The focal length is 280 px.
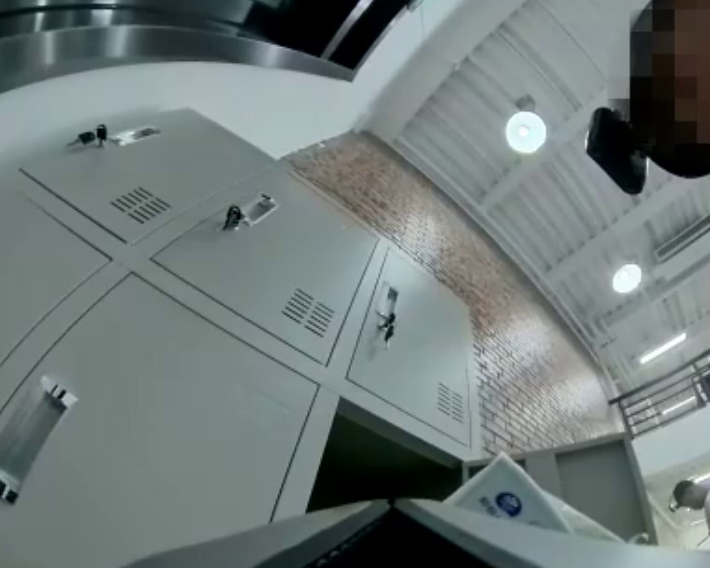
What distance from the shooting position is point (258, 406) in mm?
263

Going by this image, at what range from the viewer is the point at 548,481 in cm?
26.2

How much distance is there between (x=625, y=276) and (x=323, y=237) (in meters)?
4.644

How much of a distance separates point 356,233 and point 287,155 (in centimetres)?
136.2

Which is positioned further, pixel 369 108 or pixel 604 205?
pixel 604 205

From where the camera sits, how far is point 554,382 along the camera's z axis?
1977 mm

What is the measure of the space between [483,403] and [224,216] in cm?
130.7

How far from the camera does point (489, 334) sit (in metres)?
1.706

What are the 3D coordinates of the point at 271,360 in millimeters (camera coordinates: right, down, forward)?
(-98, 85, 311)

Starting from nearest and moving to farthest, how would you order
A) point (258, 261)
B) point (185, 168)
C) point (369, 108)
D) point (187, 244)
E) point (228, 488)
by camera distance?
point (228, 488) < point (187, 244) < point (258, 261) < point (185, 168) < point (369, 108)

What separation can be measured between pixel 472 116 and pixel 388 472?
431.4cm

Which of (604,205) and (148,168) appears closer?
(148,168)

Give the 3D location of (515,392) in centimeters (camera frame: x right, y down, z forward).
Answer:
(97.2, 61.8, 144.8)

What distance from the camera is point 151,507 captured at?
15.0 centimetres

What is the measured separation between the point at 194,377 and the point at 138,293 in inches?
4.59

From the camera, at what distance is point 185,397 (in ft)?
0.754

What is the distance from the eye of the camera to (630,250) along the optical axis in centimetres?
348.4

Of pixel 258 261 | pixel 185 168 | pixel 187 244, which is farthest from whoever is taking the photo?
pixel 185 168

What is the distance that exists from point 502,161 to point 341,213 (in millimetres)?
3980

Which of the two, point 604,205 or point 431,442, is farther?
point 604,205

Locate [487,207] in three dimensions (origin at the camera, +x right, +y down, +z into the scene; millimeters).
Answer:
(1890, -1178, 3924)

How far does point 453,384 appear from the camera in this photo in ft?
1.573

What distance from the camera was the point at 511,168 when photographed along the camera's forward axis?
366.3cm
